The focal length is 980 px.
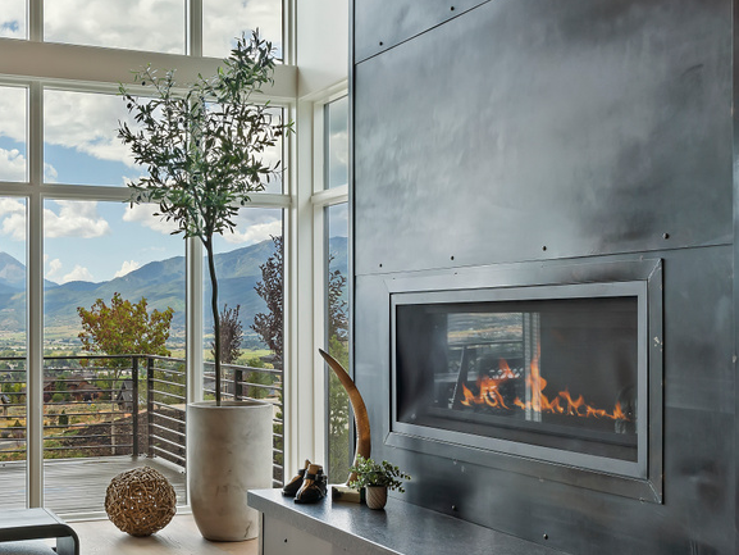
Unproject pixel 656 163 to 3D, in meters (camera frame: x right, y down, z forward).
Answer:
(0.75, -0.30, 2.63)

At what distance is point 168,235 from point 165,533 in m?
1.74

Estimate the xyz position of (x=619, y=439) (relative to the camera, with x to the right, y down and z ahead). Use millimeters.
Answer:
(700, 454, 2783)

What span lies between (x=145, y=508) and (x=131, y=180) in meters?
1.91

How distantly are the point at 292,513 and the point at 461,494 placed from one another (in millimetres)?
665

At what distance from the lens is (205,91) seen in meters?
5.36

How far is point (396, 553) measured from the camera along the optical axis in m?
2.97

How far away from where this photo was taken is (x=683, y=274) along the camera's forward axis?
2533mm

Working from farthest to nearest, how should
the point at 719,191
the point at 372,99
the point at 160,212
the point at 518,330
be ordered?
the point at 160,212
the point at 372,99
the point at 518,330
the point at 719,191

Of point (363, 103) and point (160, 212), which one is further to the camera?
point (160, 212)

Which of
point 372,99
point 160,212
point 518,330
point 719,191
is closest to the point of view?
point 719,191

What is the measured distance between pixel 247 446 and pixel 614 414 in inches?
107

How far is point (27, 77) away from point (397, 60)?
101 inches

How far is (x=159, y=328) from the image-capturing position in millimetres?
5771

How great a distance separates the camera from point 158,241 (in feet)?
19.0

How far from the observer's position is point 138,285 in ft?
18.8

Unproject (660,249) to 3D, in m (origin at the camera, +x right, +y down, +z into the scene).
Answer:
(0.76, -0.07, 2.61)

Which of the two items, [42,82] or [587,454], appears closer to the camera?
[587,454]

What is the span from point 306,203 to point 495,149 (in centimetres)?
290

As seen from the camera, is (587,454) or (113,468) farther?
(113,468)

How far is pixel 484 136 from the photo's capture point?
11.0 ft

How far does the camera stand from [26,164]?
5.51 metres

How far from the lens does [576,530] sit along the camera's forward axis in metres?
2.85
